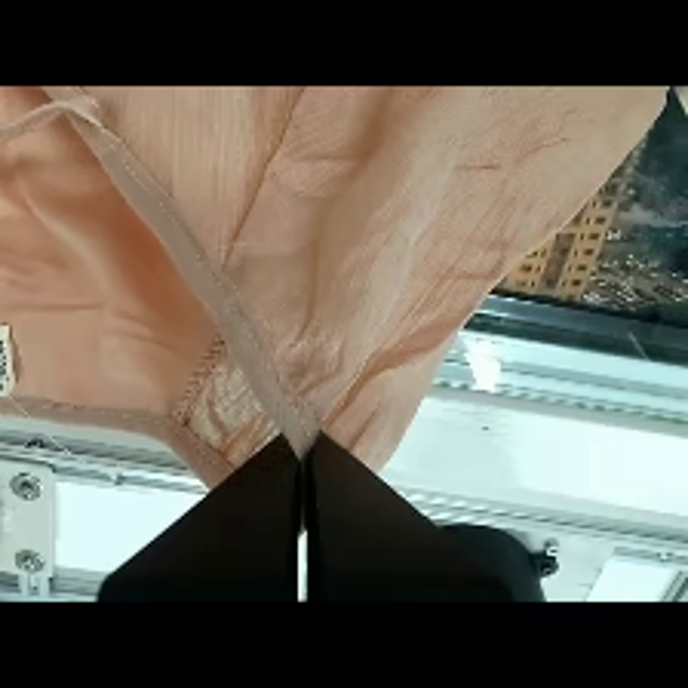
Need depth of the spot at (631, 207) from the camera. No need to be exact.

36 centimeters.

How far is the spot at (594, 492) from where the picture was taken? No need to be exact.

46 centimeters.

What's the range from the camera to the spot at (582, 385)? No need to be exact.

42 centimeters.

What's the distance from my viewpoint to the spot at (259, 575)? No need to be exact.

10 centimeters.

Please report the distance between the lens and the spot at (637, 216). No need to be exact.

36 centimeters.

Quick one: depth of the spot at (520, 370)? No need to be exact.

42 centimeters.

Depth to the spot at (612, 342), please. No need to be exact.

40 centimeters.

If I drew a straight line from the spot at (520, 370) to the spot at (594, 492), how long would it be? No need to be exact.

11 centimeters.

